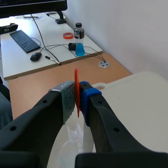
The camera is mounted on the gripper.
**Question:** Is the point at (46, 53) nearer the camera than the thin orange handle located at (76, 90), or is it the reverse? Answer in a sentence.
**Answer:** The closer one is the thin orange handle located at (76, 90).

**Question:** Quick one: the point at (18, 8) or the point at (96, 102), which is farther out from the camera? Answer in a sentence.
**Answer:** The farther one is the point at (18, 8).

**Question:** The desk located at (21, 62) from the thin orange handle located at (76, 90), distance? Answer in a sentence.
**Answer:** It's about 94.5 centimetres.

